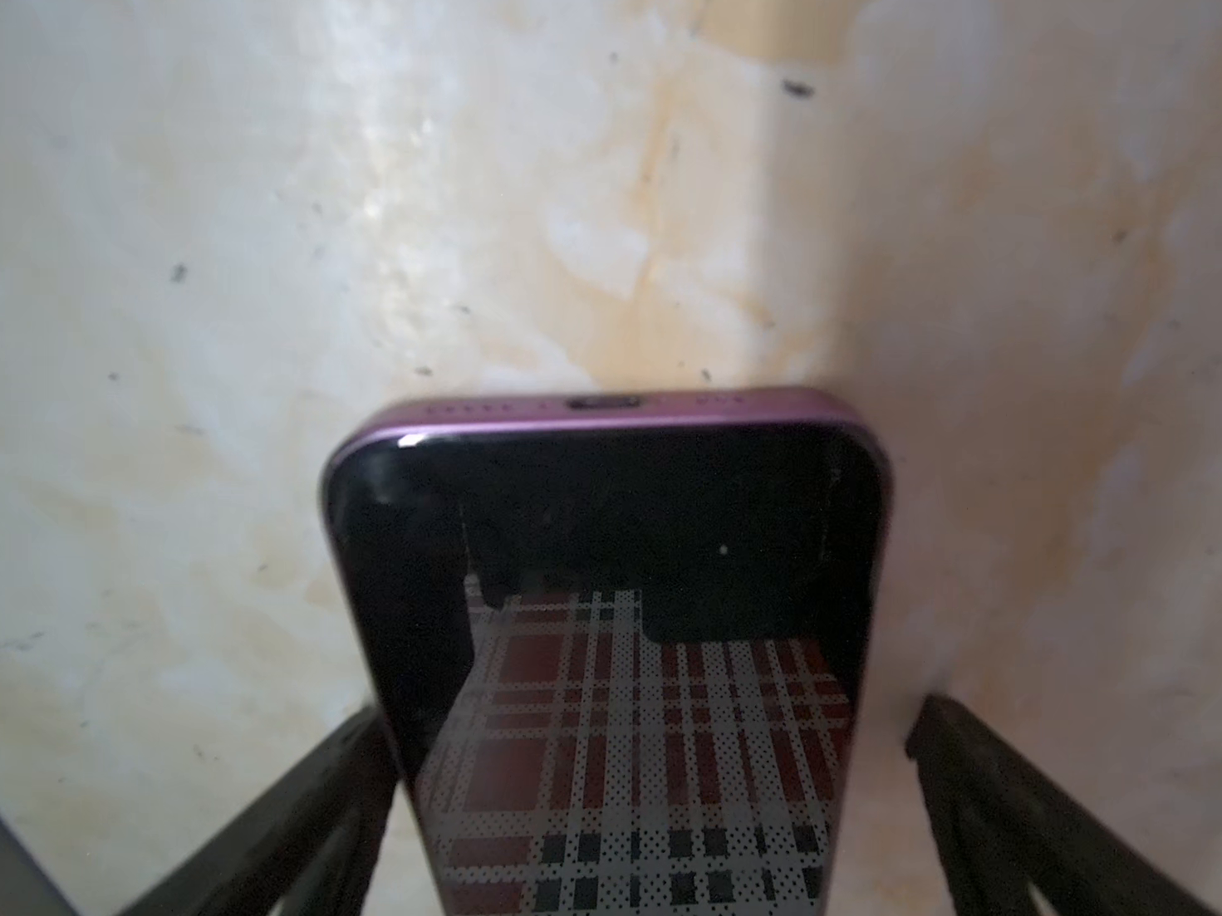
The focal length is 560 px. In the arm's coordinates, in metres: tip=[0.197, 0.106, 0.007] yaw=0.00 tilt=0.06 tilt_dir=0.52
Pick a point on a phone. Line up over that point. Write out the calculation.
Phone: at (606, 563)
Where the gripper would land: (651, 737)
Gap right in the picture ≈ -0.006 m
Gap up in the picture ≈ 0.041 m
Picture right, in the arm's axes = (cos(yaw), sin(yaw)) = (cos(0.00), sin(0.00)) = (1.000, 0.000)
Picture up, in the arm's axes = (-sin(yaw), cos(yaw)) = (0.000, 1.000)
Move = gap right × picture right + gap up × picture up = -0.006 × (1.000, 0.000) + 0.041 × (0.000, 1.000) = (-0.006, 0.041) m
Goal = tip + move = (0.197, 0.106) + (-0.006, 0.041) = (0.191, 0.147) m
Length of the move = √((-0.006)² + 0.041²) = 0.041 m
Lined up already (within 0.02 m)? 0.041 ≥ 0.02, so no
